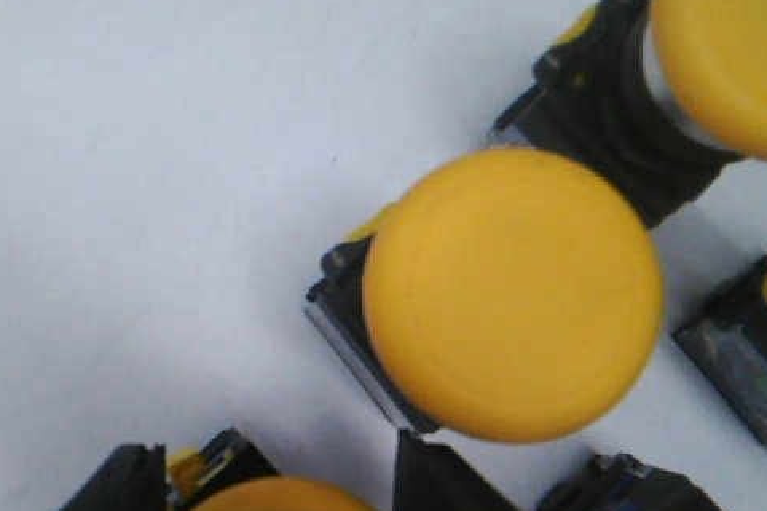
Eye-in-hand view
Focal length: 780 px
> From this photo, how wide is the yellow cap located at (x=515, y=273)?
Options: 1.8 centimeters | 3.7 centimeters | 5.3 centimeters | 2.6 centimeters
3.7 centimeters
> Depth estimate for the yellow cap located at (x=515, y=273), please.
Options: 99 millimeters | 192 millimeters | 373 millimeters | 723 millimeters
99 millimeters
